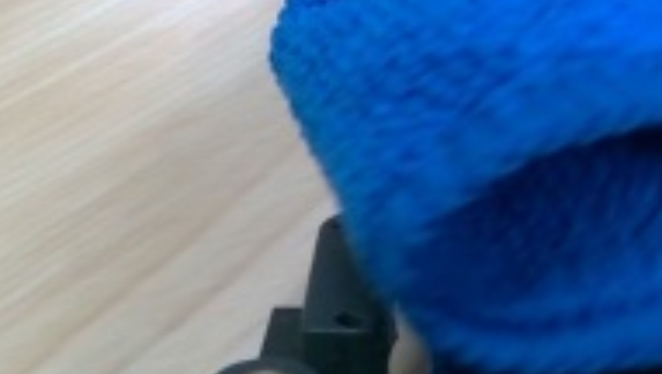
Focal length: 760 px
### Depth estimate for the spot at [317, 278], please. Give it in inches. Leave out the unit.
3.6

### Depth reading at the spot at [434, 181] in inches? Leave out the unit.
2.7

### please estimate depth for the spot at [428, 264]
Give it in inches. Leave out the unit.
2.9

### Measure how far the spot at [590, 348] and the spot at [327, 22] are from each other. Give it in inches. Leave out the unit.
1.8

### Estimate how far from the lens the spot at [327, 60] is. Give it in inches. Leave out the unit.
3.3

